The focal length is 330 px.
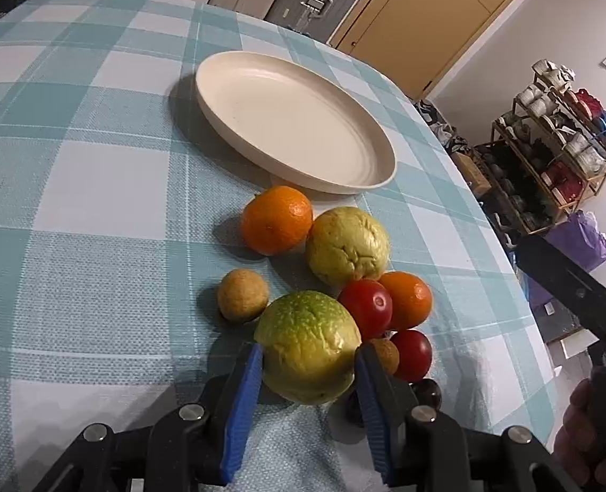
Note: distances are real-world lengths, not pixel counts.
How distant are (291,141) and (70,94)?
0.20 meters

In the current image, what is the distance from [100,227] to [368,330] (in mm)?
151

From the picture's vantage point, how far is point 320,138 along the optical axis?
0.30 metres

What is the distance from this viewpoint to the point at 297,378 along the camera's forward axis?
0.11 m

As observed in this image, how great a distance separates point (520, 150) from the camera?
150.6 cm

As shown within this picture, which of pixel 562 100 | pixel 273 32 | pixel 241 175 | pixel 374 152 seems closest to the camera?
pixel 241 175

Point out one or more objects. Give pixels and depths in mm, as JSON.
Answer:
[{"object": "cream plate", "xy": [295, 124], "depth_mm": 299}, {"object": "checked tablecloth", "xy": [50, 198], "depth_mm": 142}, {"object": "pale yellow guava", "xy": [347, 246], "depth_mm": 165}, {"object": "green-yellow guava", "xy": [305, 337], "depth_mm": 113}]

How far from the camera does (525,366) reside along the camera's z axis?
11.26 inches

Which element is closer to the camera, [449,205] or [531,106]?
[449,205]

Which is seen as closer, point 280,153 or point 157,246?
point 157,246

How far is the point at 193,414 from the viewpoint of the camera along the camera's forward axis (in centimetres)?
7.3

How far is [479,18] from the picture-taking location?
1.83m

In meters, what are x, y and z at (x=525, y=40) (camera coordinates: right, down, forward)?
(1.672, -1.612, 1.687)

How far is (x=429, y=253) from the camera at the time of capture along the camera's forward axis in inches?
11.60

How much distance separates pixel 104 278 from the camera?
138 mm

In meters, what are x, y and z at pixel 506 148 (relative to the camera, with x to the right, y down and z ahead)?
(1.232, -0.617, 1.656)

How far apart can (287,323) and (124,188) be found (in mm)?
131

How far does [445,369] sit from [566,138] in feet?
5.72
